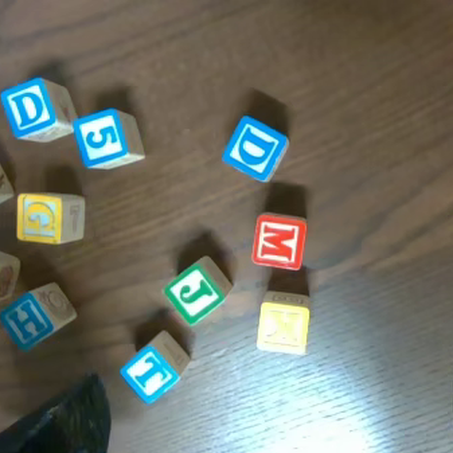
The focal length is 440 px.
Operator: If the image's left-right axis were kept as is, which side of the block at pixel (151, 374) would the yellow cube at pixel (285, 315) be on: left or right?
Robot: right
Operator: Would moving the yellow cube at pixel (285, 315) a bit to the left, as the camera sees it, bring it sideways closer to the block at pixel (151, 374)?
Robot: yes
